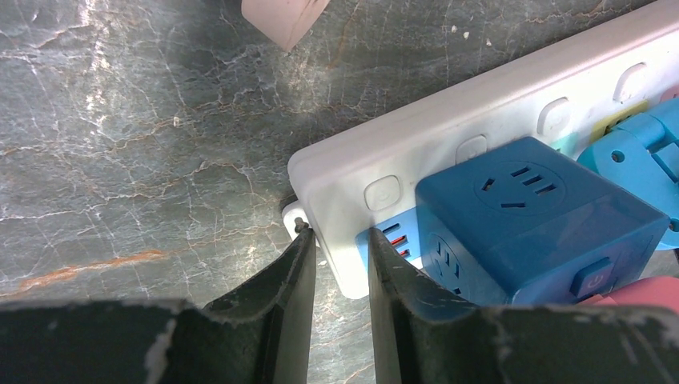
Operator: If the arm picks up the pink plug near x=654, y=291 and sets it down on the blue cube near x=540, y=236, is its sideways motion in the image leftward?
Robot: yes
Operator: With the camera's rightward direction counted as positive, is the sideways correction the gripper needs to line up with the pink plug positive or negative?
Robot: positive
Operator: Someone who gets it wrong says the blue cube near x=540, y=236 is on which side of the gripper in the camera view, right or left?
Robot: left
